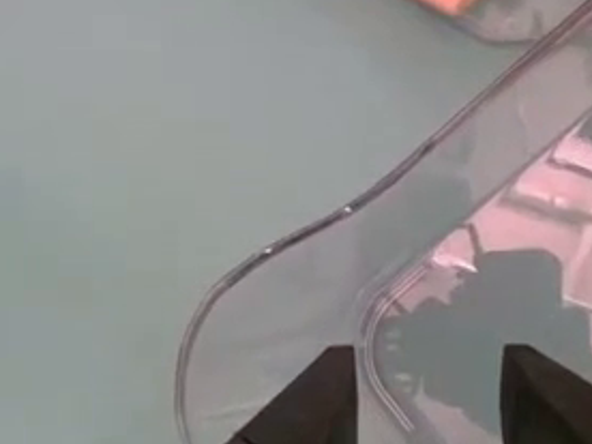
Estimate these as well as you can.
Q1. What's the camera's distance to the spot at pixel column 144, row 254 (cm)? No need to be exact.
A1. About 26 centimetres from the camera.

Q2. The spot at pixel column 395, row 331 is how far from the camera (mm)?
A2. Estimated at 229 millimetres.

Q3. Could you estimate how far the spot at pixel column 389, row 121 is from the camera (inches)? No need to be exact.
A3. About 9 inches.

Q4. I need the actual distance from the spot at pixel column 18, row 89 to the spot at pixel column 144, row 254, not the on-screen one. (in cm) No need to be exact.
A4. Somewhere around 8 centimetres.

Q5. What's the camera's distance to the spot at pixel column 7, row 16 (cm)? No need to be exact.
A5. It's about 29 centimetres away.

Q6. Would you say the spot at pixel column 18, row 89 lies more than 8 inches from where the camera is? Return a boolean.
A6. true

